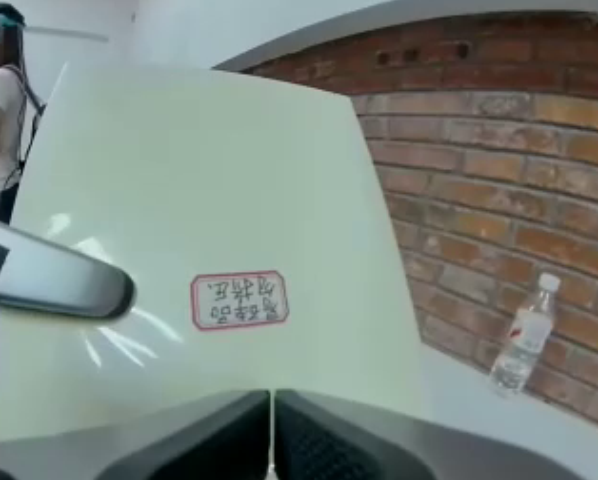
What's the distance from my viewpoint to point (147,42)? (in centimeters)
163 cm
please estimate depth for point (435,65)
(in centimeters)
55 cm
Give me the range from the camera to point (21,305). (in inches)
3 in
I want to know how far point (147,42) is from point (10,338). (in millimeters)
2302 mm
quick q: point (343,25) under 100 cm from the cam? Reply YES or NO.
YES
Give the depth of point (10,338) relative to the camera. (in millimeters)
91 mm
